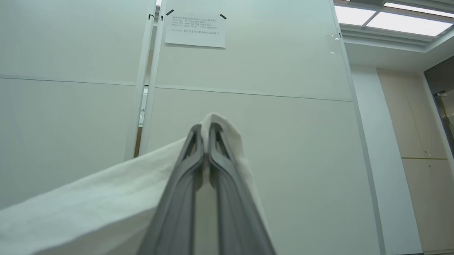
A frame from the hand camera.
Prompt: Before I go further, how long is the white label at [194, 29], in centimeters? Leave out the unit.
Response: 29.8

